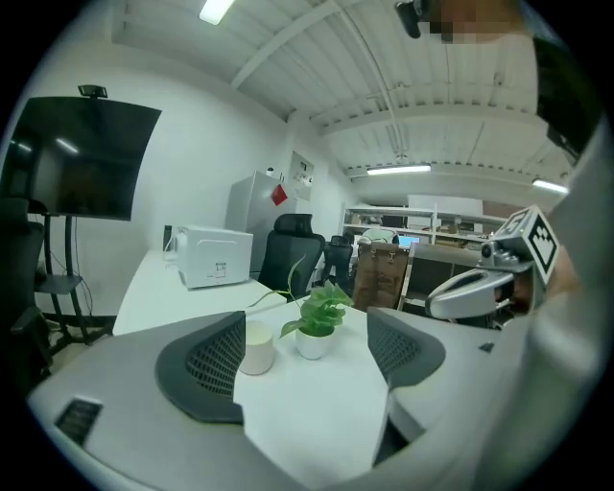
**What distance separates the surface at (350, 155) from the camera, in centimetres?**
270.6 cm

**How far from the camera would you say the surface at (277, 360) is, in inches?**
11.0 in

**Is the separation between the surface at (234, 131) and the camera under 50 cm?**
no

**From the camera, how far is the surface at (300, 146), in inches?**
69.7 in

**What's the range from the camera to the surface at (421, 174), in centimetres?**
265.1 cm

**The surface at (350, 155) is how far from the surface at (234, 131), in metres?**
2.333 m

